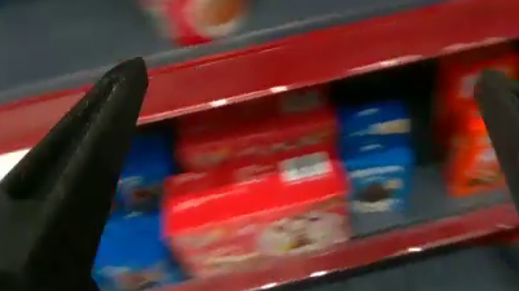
how wide is the dark blue biscuit box near (375, 127), more than 0.2 m? no
Estimate the camera's range to the dark blue biscuit box near (375, 127). Reply in plain English. The dark blue biscuit box near (375, 127) sits 0.601 m from the camera.
Determine the length of the dark blue biscuit box near (375, 127). Reply in plain English. End to end, the dark blue biscuit box near (375, 127) spans about 0.097 m.
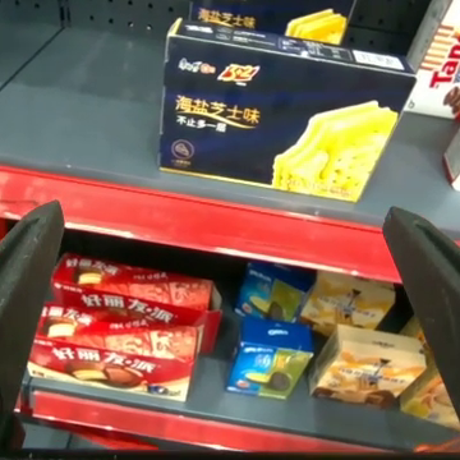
how wide is the dark blue cracker box near (274, 350), more than 0.05 m? yes
Estimate the camera's range to the dark blue cracker box near (274, 350). Reply in plain English. The dark blue cracker box near (274, 350) sits 0.477 m from the camera.
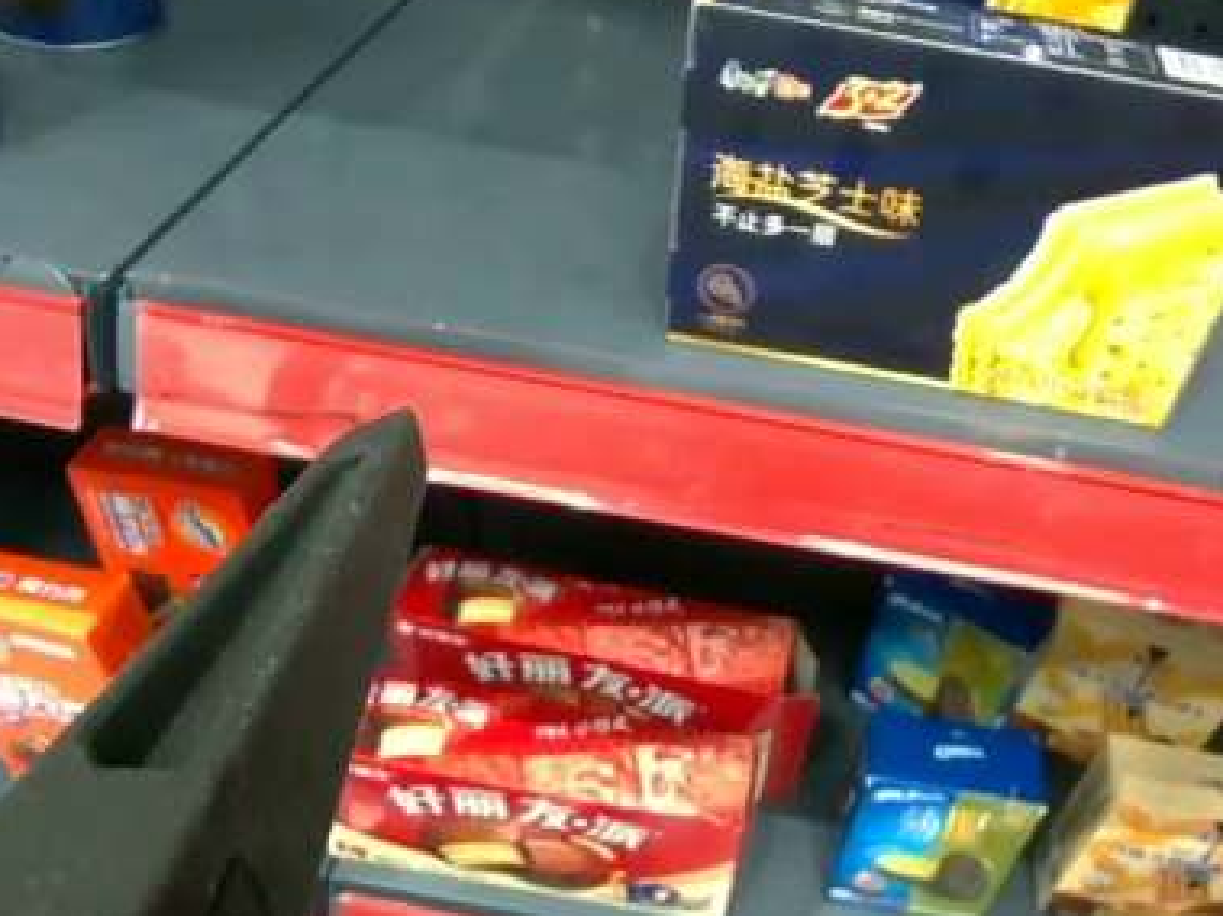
Estimate the camera's range to the dark blue biscuit box near (979, 182). Reply in plain English. The dark blue biscuit box near (979, 182) sits 0.249 m from the camera.
